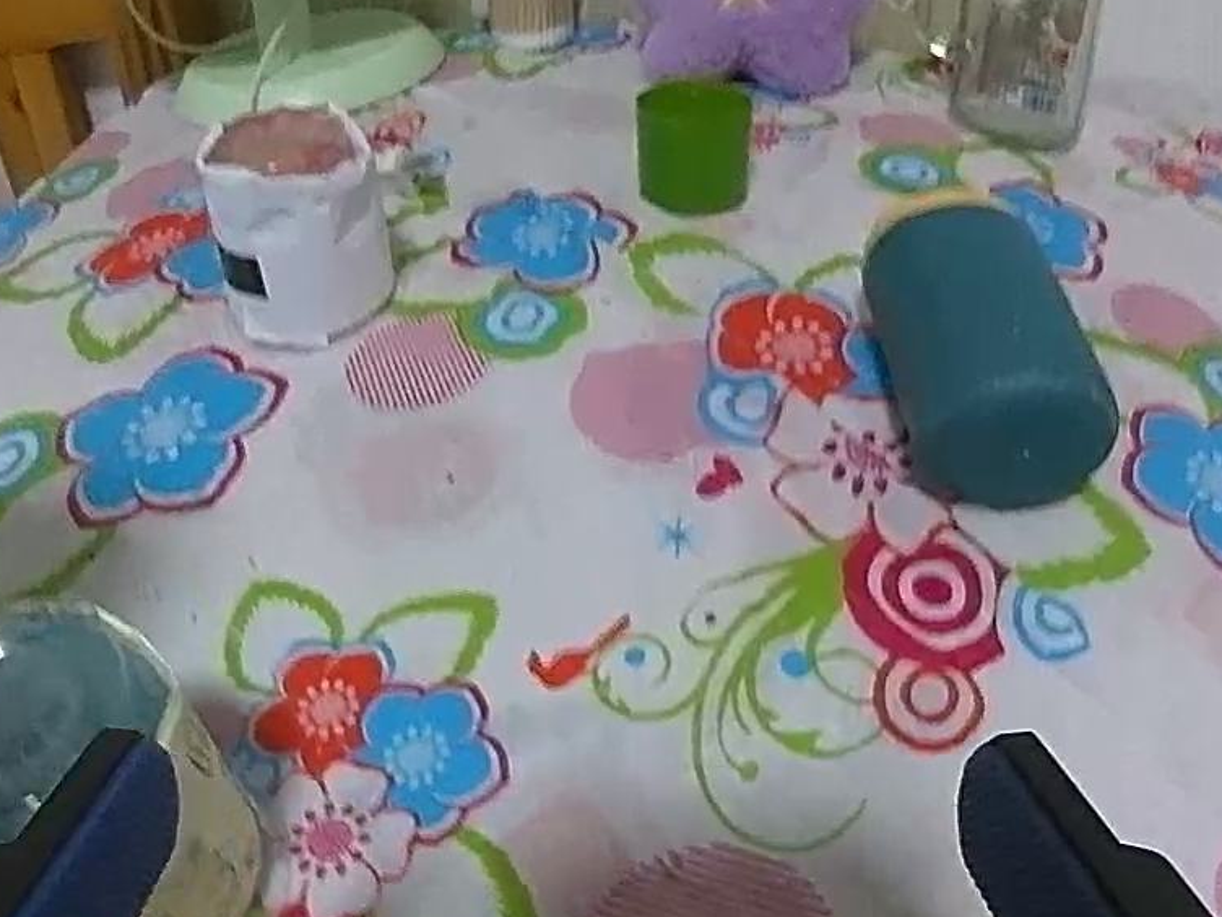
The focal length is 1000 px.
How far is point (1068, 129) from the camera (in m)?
0.467
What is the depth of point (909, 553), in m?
0.277
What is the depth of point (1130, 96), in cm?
55.0
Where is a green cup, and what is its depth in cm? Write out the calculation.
Location: (696, 124)
Endpoints: (637, 147), (749, 147)
Size in pixels = 749 - 637 = 112 px
Actual size ≈ 4.9 cm
Distance = focal length · actual size / size in pixels = 1000 · 4.9 / 112 = 43.8 cm
